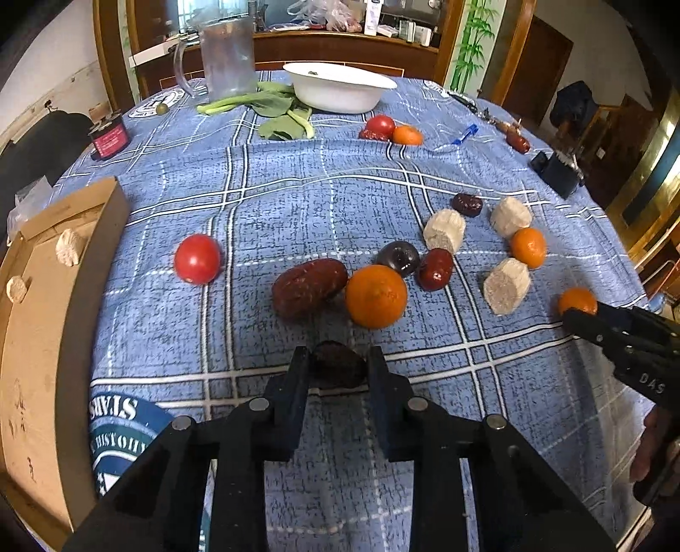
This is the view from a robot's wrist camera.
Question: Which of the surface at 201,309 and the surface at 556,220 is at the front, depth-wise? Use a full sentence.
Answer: Out of the surface at 201,309 and the surface at 556,220, closest to the camera is the surface at 201,309.

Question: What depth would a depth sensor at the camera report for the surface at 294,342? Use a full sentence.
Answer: Measured from the camera, the surface at 294,342 is 137 millimetres away.

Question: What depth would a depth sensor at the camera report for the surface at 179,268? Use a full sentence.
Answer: Looking through the camera, the surface at 179,268 is about 132 millimetres away.

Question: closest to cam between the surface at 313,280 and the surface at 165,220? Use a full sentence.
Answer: Of the surface at 313,280 and the surface at 165,220, the camera is closer to the surface at 313,280.

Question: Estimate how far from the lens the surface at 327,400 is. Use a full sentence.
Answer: As far as I can tell, the surface at 327,400 is 122 millimetres from the camera.

